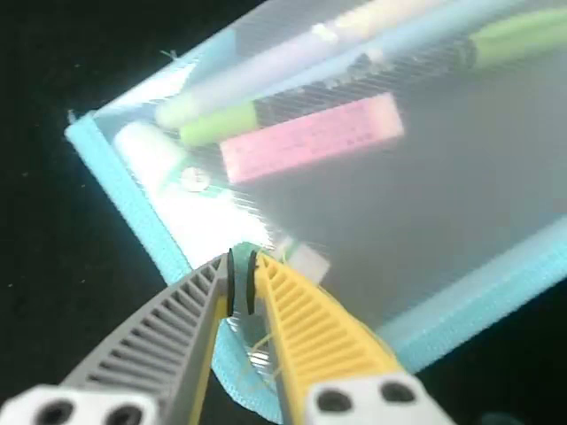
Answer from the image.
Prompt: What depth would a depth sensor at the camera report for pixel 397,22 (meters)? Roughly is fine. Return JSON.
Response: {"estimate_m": 0.15}

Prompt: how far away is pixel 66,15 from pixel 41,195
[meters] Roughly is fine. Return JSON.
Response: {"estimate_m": 0.08}

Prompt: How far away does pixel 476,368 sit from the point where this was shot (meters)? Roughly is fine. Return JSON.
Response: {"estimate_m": 0.14}

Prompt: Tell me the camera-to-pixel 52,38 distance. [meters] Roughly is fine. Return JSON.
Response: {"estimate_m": 0.17}

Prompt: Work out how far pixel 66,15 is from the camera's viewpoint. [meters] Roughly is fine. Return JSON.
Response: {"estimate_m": 0.17}

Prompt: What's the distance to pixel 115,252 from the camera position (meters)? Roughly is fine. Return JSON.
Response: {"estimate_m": 0.16}

